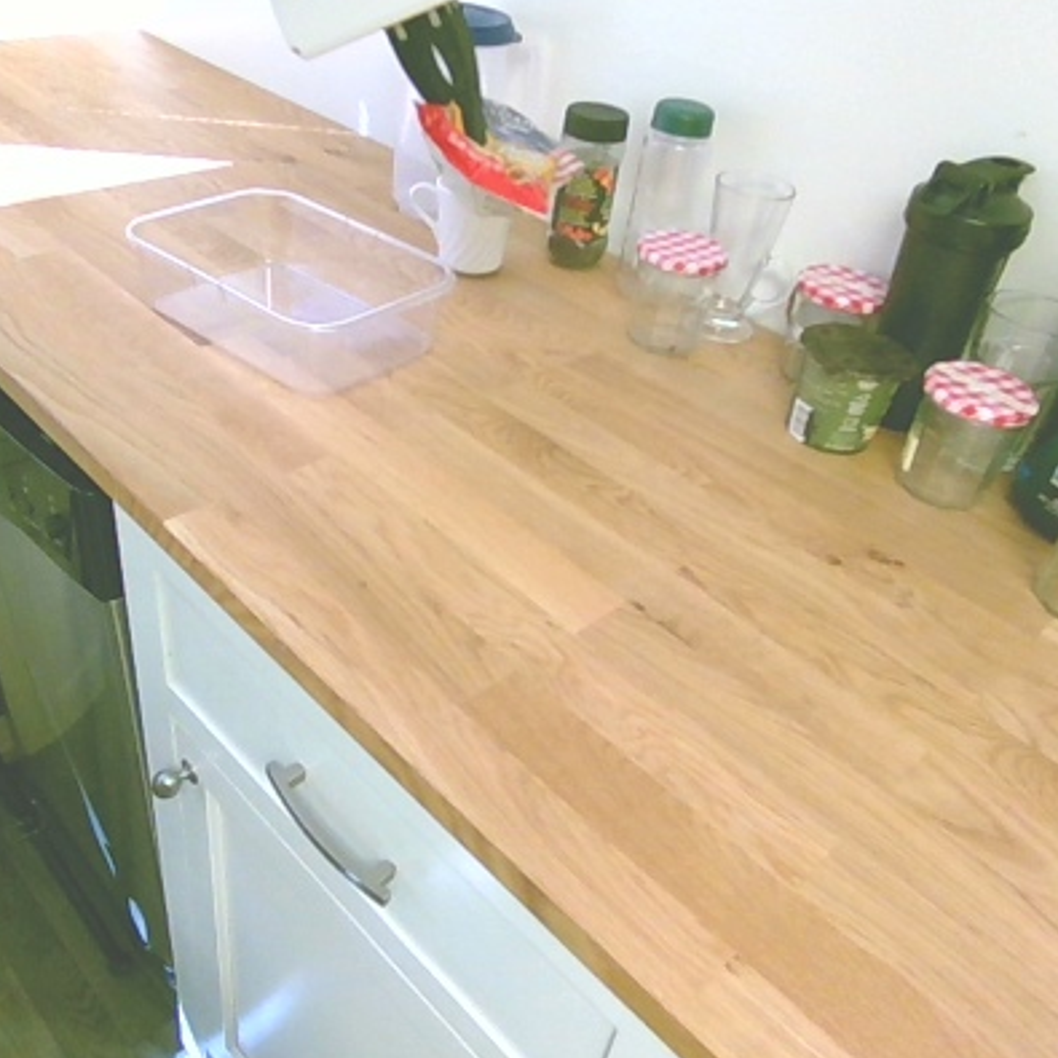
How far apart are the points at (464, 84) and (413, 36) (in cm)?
4.5
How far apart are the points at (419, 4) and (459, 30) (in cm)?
3.3
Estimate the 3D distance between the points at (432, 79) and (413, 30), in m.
0.033
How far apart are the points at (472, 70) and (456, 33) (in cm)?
3.0
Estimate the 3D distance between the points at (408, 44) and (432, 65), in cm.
2.1
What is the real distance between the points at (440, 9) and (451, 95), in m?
0.055
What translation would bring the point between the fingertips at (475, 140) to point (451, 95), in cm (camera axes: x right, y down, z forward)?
-1.7, -2.1, -2.9
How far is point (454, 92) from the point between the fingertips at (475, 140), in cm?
4.1
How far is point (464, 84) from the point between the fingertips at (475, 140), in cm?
4.5
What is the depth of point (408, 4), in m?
0.681
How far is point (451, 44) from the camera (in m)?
0.696
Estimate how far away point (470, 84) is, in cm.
71.7
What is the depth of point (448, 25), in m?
0.688
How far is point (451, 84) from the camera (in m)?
0.715
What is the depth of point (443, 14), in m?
0.684
